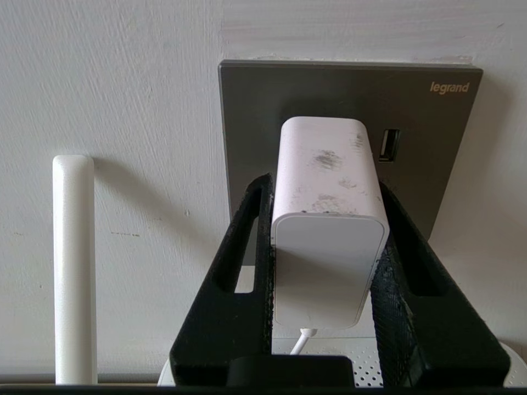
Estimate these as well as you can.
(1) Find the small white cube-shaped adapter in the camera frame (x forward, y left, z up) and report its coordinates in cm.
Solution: (9.1, -1.1, -0.4)
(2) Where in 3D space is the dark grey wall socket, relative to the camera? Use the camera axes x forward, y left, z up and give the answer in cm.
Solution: (12.2, -4.2, 3.5)
